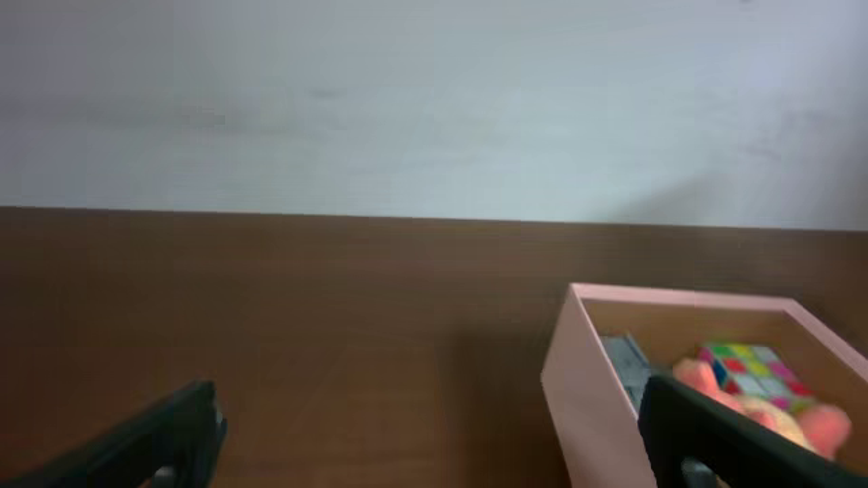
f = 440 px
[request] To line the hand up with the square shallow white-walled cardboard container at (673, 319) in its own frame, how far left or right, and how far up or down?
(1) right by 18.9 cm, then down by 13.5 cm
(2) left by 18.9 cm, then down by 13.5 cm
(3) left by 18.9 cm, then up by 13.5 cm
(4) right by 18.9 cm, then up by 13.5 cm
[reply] (1) right by 18.9 cm, then down by 13.5 cm
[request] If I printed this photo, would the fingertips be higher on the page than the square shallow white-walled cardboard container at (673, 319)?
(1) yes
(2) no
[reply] (2) no
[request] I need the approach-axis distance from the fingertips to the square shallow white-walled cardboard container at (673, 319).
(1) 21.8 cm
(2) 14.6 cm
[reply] (1) 21.8 cm
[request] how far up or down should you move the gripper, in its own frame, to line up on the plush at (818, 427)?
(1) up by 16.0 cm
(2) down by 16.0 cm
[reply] (2) down by 16.0 cm
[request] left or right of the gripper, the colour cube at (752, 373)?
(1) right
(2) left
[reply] (1) right
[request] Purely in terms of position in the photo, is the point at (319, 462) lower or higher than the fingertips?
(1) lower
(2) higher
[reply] (1) lower
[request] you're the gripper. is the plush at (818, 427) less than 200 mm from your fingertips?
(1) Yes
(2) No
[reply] (2) No
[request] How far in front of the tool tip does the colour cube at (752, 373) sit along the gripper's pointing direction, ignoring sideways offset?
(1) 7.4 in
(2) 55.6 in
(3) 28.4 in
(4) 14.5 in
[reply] (1) 7.4 in
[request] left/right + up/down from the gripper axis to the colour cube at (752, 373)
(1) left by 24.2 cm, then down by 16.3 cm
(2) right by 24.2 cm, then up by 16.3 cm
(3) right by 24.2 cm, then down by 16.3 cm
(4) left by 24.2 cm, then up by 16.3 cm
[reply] (3) right by 24.2 cm, then down by 16.3 cm
